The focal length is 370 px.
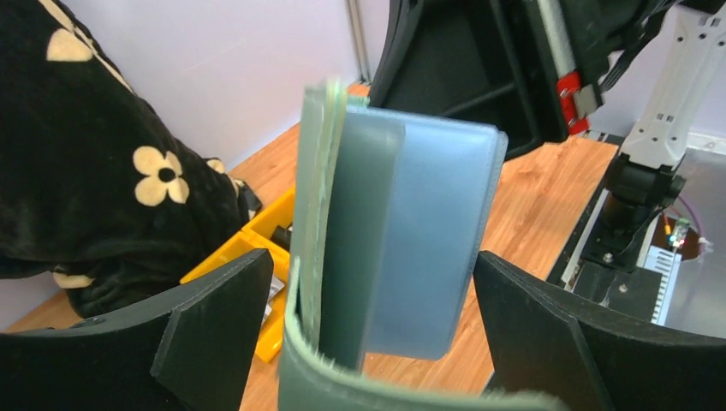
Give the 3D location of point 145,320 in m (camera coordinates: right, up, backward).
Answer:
(-0.046, -0.023, -0.075)

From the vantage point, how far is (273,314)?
566 millimetres

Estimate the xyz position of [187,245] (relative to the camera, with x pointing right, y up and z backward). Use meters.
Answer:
(-0.282, -0.056, -0.570)

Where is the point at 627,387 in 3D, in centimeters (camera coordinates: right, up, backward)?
(4.1, -2.8, -5.8)

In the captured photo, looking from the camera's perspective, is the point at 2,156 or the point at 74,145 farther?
the point at 74,145

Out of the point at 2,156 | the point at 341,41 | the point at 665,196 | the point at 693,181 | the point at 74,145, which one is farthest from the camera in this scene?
the point at 341,41

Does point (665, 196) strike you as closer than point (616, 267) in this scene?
Yes

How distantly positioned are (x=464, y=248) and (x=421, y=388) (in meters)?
0.41

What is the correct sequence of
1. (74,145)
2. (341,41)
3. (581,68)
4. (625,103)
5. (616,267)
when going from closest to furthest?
(581,68)
(74,145)
(616,267)
(625,103)
(341,41)

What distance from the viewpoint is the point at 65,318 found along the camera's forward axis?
0.63 m

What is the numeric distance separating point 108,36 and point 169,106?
0.491 ft

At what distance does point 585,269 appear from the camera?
1.790 feet

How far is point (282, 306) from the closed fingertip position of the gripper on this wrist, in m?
0.47

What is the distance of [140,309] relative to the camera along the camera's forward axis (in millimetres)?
85

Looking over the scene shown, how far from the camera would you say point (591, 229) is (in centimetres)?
59.4

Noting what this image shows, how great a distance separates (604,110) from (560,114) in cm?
82.7

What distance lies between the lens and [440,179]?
11.5 centimetres

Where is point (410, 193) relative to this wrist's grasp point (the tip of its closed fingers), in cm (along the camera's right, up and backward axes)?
(1.4, 2.4, 3.2)

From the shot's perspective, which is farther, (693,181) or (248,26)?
(248,26)

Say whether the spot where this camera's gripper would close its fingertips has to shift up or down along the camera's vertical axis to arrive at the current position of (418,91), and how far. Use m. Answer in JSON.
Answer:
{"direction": "up", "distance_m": 0.061}

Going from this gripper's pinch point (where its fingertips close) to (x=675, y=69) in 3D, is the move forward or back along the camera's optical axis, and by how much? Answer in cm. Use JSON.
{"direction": "forward", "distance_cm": 25.9}

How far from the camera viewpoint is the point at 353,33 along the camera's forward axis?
1054 millimetres

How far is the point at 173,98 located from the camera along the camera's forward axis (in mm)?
731

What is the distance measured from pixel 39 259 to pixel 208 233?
0.692ft

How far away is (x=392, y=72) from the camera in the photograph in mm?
128

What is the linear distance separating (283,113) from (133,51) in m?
0.36

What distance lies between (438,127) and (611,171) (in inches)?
20.23
